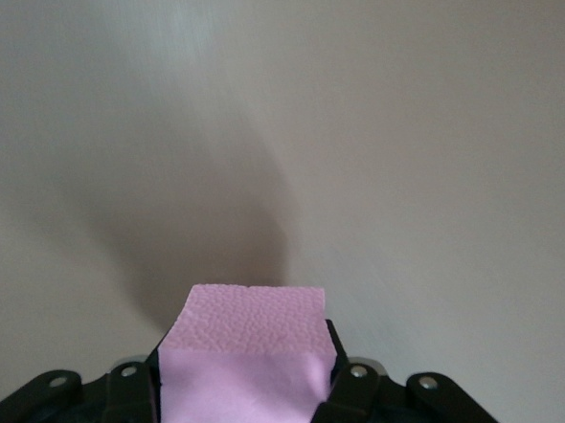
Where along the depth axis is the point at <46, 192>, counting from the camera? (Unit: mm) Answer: The camera is 187 mm from the point at <46, 192>.
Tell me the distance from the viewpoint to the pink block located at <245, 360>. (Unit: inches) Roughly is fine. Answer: 5 in.
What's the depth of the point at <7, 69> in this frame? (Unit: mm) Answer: 176 mm from the camera.
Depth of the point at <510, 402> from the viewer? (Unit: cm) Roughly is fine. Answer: I'd estimate 24 cm.
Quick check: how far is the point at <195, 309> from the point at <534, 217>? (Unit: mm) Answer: Around 201 mm, point to point.
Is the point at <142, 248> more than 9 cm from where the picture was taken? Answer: yes
